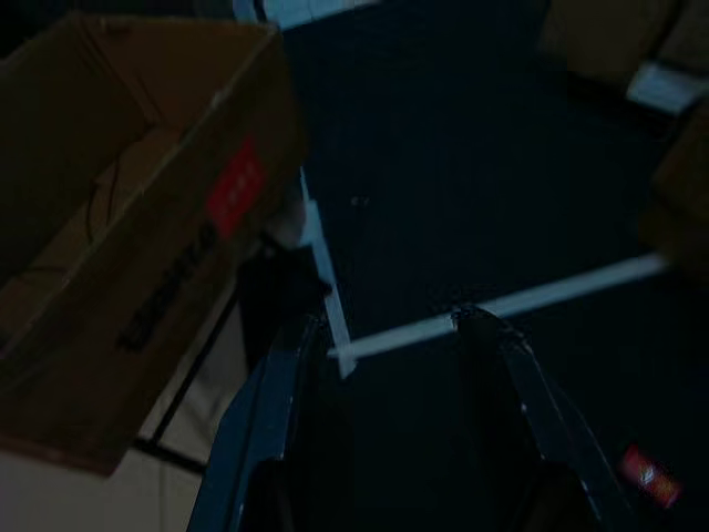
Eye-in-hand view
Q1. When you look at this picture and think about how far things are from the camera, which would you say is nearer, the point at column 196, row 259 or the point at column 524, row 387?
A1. The point at column 524, row 387

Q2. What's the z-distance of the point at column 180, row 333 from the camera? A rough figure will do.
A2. 450 mm

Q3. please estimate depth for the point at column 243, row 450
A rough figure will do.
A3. 66 mm

